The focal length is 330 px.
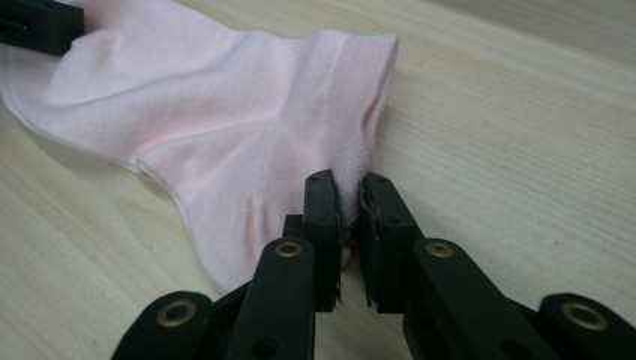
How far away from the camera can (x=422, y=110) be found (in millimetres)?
126

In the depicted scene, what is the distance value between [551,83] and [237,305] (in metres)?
0.134

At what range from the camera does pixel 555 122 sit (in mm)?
117

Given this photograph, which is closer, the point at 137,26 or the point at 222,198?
the point at 222,198

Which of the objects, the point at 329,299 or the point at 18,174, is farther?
the point at 18,174

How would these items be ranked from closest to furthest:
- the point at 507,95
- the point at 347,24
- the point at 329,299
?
the point at 329,299
the point at 507,95
the point at 347,24

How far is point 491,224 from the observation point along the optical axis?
0.354ft

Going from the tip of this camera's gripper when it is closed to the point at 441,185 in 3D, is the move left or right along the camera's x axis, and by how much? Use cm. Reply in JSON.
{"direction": "right", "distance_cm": 3.5}

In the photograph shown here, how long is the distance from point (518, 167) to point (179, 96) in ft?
0.391

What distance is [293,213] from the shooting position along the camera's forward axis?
0.095 meters

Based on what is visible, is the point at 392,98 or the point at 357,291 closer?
the point at 357,291

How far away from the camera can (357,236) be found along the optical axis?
0.090 metres

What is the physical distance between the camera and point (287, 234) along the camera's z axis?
0.259ft

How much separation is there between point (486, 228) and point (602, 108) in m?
0.063

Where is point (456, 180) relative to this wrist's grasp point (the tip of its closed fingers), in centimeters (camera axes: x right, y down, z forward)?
(4.0, -0.6, 0.2)

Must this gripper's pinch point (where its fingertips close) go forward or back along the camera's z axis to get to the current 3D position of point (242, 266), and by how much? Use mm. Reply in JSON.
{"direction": "back", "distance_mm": 22}

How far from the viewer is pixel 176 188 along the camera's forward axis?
106 mm

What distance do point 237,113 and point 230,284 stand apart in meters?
0.057

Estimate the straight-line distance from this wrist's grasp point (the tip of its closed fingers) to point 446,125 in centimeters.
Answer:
4.9

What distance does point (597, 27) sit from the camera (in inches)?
5.03

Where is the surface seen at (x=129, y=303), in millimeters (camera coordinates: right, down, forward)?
(-66, 44, 115)

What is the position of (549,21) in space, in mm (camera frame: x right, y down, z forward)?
(95, -64, 132)

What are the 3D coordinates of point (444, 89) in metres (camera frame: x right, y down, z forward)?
(0.050, -0.036, 0.128)

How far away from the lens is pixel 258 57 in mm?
117

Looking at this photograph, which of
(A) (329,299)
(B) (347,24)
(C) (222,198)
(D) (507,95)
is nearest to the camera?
(A) (329,299)

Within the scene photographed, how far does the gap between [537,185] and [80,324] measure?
166 millimetres

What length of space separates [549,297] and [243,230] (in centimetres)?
7.1
